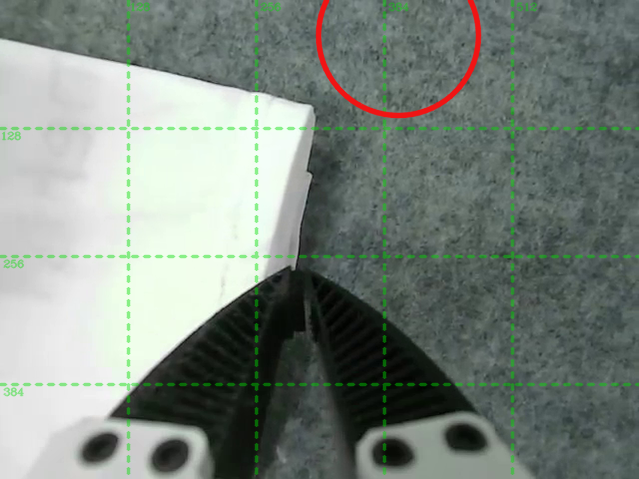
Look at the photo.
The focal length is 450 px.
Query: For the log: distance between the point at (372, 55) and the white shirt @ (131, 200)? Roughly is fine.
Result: 4 inches
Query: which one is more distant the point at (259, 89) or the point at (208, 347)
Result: the point at (259, 89)
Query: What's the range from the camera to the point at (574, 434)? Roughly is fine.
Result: 6 inches
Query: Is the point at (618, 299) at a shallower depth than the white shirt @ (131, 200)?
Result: no
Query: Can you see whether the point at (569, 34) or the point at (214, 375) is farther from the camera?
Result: the point at (569, 34)
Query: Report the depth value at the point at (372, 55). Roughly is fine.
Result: 6 inches
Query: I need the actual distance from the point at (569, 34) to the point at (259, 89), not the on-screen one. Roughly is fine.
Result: 4 inches
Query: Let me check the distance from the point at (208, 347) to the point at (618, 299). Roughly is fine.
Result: 6 inches
